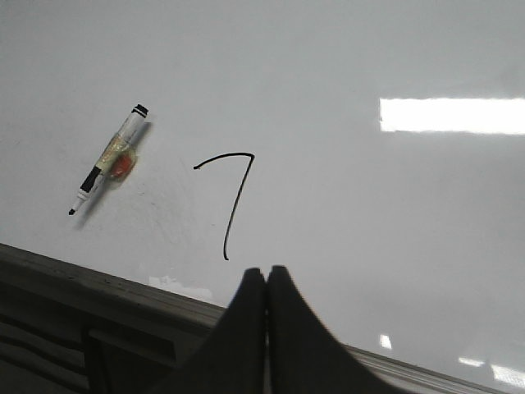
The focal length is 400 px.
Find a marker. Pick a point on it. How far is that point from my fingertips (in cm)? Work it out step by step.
Where the fingertips would meet: pixel (268, 297), depth: about 11.7 cm
Marker: pixel (119, 144), depth: about 42.8 cm
Ahead = object depth - fingertip depth = 42.8 - 11.7 = 31.1 cm
Right of the fingertips: about -15.6 cm
Down from the fingertips: about -7.9 cm
Straight-line distance = sqrt(ahead^2 + right^2 + down^2) = sqrt(31.1^2 + (-15.6)^2 + (-7.9)^2) = 35.7 cm
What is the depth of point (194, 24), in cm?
47.2
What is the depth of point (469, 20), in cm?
35.0
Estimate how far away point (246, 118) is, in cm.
40.5
